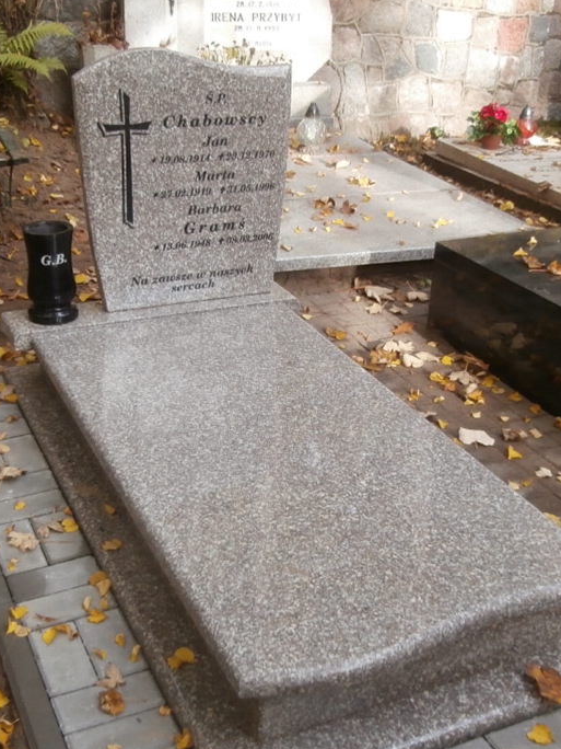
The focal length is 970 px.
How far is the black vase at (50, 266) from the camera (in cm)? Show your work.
Endpoints: (47, 219), (54, 325)
Physical size: about 31.1 cm
Apparent size = sqrt((54 - 47)^2 + (325 - 219)^2) = 106 px
Depth = focal length * physical size / apparent size = 970 * 31.1 / 106 = 284.6 cm
